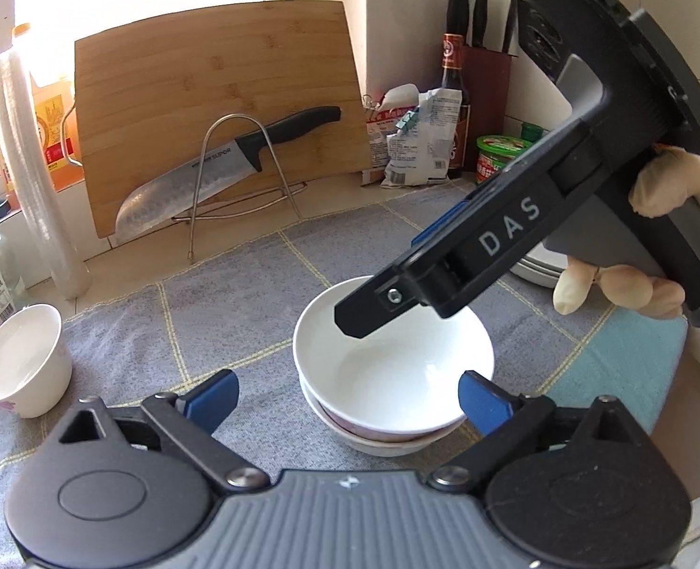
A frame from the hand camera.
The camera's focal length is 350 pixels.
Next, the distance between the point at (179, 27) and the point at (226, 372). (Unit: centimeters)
40.2 cm
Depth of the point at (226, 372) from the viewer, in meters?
0.131 m
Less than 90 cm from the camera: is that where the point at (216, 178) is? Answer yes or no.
Yes
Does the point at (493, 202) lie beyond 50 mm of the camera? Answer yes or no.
Yes
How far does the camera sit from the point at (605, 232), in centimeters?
11.5 cm
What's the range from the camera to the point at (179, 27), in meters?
0.292 m
